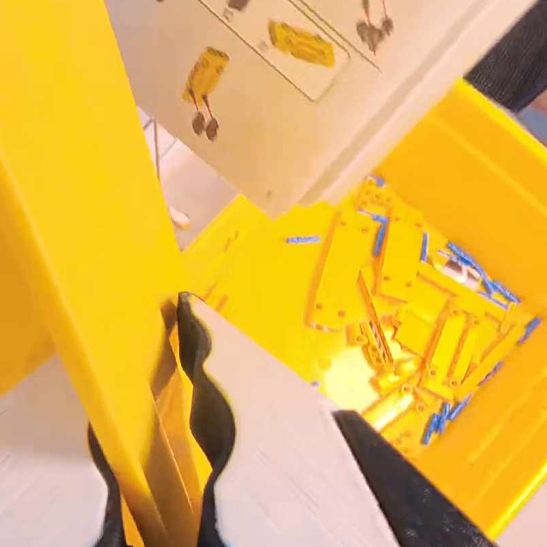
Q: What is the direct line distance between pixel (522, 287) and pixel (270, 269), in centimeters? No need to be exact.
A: 17 cm
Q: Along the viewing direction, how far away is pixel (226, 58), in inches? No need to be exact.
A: 8 in
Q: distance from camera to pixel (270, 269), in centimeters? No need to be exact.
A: 40 cm
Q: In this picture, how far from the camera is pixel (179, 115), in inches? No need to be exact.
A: 9 in
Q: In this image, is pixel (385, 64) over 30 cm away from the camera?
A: no
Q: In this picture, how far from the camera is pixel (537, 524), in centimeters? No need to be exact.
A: 40 cm
